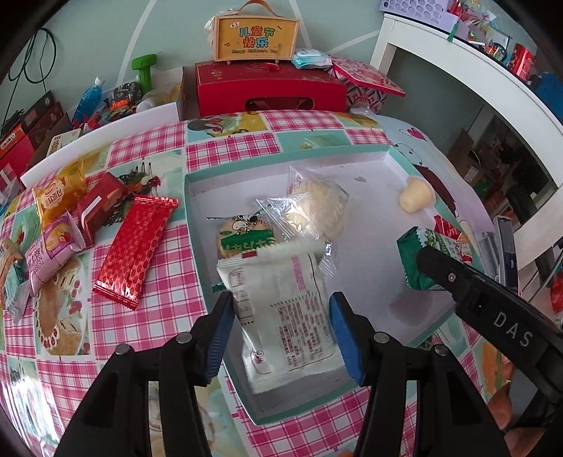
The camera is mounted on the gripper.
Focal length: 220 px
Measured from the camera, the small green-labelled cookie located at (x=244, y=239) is 0.18 m away.
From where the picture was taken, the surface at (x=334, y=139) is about 0.30 m away.
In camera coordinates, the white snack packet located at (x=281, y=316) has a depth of 0.10 m.
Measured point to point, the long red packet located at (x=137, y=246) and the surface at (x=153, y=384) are 0.13 m apart.
